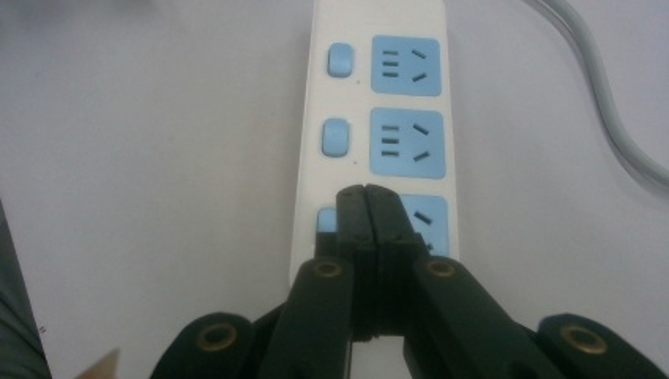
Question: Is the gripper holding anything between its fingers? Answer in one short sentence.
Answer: No, its fingers are closed together with nothing visible between them.

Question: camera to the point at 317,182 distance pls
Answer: 0.151 metres or so.

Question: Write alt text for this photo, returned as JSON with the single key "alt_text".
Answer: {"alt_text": "A black gripper above a white power strip with light blue outlets and buttons on a pale surface"}

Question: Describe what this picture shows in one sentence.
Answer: A dark gripper is positioned over a white power strip with blue sockets and switches, lying on a pale surface with a grey cable to the right.

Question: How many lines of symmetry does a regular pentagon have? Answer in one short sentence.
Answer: A regular pentagon has five lines of symmetry.

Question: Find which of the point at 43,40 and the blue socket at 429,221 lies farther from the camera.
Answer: The point at 43,40 lies farther out.

